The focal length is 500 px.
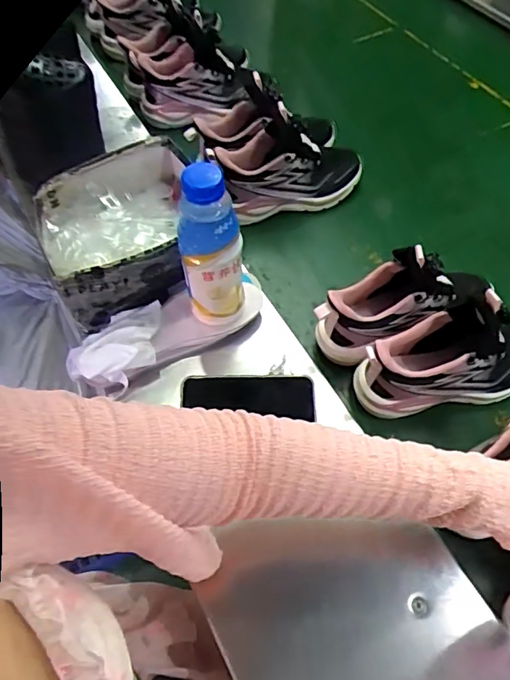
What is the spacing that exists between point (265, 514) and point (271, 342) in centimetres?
27.1

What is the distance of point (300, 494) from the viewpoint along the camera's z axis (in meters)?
0.39

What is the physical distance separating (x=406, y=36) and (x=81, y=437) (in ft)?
3.65

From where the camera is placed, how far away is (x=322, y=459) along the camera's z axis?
391 mm

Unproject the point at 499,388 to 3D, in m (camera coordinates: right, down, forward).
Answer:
(0.287, 0.056, 0.586)

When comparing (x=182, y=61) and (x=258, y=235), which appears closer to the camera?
(x=258, y=235)

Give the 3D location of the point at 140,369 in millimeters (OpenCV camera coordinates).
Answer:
(-132, 34, 580)

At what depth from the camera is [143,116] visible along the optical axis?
891 mm

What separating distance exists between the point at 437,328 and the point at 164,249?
12.57 inches

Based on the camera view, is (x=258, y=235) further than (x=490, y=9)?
No

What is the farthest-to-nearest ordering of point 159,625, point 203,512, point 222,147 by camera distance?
point 222,147, point 159,625, point 203,512

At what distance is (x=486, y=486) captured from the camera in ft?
1.31

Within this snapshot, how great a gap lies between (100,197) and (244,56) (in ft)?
1.49

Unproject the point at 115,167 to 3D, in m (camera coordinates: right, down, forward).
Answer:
(-0.179, -0.221, 0.642)

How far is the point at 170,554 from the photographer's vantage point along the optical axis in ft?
1.13

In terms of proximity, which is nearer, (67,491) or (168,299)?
(67,491)

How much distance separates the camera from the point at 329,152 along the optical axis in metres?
0.76

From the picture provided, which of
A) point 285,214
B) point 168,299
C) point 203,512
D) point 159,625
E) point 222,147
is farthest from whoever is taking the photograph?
point 285,214

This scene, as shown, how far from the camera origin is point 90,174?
63.1 cm

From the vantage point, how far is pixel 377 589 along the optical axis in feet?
1.60

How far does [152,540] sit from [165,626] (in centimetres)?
26.7

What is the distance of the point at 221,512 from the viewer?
375 mm

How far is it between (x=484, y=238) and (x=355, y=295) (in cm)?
24.6
